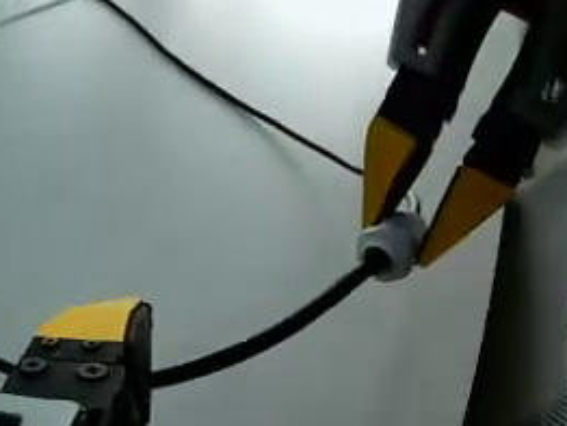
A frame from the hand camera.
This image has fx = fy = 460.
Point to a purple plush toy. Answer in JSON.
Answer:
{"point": null}
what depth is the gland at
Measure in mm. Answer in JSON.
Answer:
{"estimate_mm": 169}
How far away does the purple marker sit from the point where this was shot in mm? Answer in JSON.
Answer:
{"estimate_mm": null}
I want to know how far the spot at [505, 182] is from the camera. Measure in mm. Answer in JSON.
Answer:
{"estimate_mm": 152}
